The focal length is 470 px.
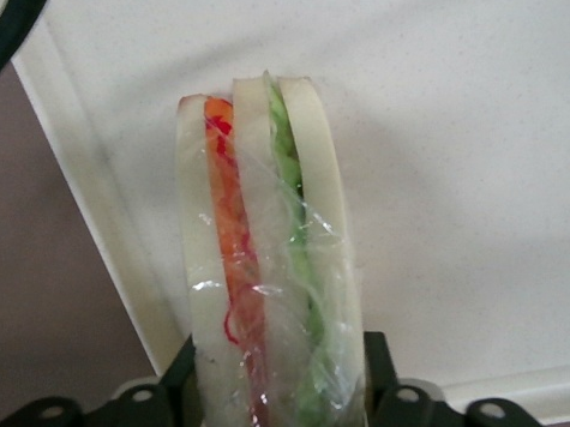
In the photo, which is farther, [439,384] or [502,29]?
[439,384]

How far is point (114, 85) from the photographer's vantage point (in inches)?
6.74

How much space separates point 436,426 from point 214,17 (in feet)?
0.457

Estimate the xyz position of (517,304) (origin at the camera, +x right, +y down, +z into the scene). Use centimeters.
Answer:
(9.4, 3.7, 18.2)

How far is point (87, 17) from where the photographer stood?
0.164 meters

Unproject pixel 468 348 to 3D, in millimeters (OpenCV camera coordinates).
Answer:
(78, 57, 192)

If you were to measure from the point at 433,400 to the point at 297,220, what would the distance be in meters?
0.057

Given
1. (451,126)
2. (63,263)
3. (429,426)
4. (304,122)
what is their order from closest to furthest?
(429,426) < (304,122) < (451,126) < (63,263)

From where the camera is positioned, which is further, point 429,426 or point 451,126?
point 451,126

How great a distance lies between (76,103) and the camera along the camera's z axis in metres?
0.175

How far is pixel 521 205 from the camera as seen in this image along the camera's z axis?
0.167 m

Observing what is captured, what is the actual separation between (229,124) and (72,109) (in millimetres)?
74

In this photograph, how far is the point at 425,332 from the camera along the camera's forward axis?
19.2 cm

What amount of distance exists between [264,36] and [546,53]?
95mm

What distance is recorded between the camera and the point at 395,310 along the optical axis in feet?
0.623

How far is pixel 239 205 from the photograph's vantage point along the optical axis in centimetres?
12.9

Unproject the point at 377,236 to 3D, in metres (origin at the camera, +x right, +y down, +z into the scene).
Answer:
(0.036, 0.009, 0.179)

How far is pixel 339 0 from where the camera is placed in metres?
0.150

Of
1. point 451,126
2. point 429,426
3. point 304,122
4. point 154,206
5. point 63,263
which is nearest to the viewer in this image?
point 429,426

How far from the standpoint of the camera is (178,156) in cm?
13.5

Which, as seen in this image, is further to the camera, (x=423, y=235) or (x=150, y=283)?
(x=150, y=283)

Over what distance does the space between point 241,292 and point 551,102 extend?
12.2cm

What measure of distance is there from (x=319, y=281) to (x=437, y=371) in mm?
107
